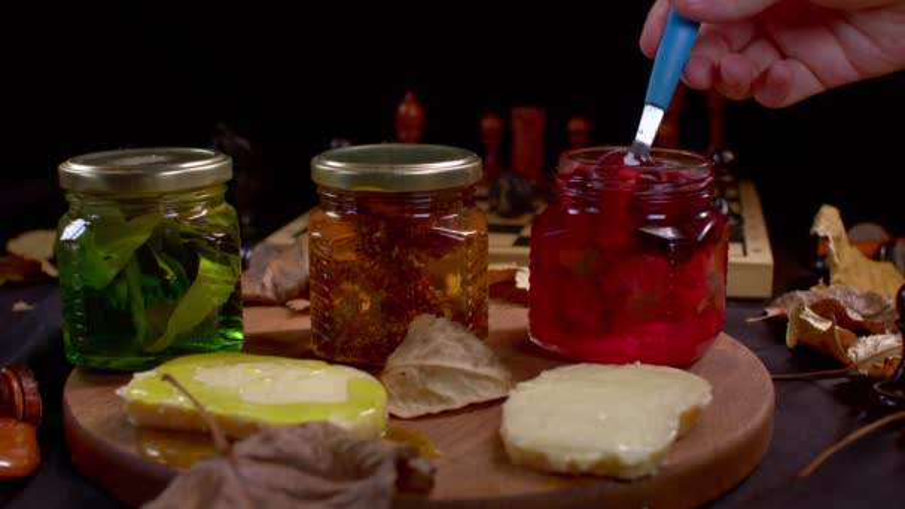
The length of the slice of bread at (255, 395) is about 9.5cm.
To grasp the glass jar with green jam at (149, 258), the gripper must open about 7.0cm.
A straight line from the glass jar with green jam at (149, 258) to the slice of bread at (255, 395) would be 8.3cm long.
Judging from the image, the gold metal jar lid at (145, 170) is about 6.6cm long.
